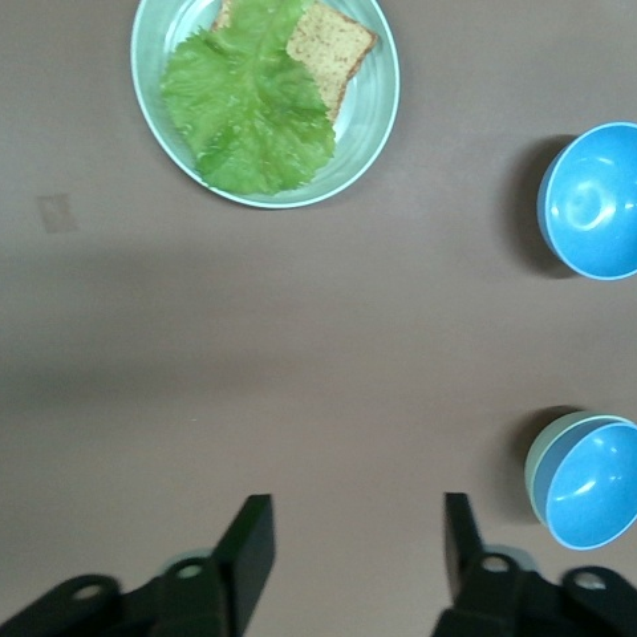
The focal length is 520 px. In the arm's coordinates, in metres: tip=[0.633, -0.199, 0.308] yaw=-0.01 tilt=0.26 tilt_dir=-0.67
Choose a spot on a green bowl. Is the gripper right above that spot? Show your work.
Green bowl: at (531, 471)
Going straight down, the gripper lands at: (307, 311)
Offset right in the picture ~ 0.207 m
Offset up in the picture ~ -0.166 m
Picture right, in the arm's axes = (cos(yaw), sin(yaw)) = (cos(-0.01), sin(-0.01)) = (1.000, -0.010)
Picture up, in the arm's axes = (-sin(yaw), cos(yaw)) = (0.010, 1.000)
Move = offset right * picture right + offset up * picture up = 0.207 * (1.000, -0.010) + (-0.166) * (0.010, 1.000) = (0.205, -0.168) m
Goal = tip + move = (0.633, -0.199) + (0.205, -0.168) = (0.838, -0.367) m
Length of the move = sqrt(0.205**2 + (-0.168)**2) = 0.265 m
Lined up (within 0.02 m)? 0.265 >= 0.02, so no
